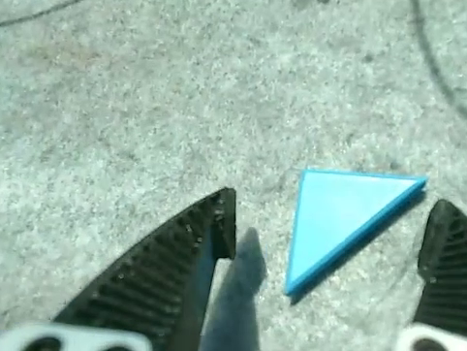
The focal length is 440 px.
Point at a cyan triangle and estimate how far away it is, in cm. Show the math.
Location: (343, 206)
Opposite edges: (304, 170), (360, 240)
Apparent size = √((360 - 304)² + (240 - 170)²) = 90 px
True size ≈ 2.3 cm
Distance = focal length · true size / apparent size = 440 · 2.3 / 90 = 11.2 cm
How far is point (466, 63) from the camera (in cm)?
12.8
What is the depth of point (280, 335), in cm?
11.6
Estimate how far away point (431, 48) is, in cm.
13.3
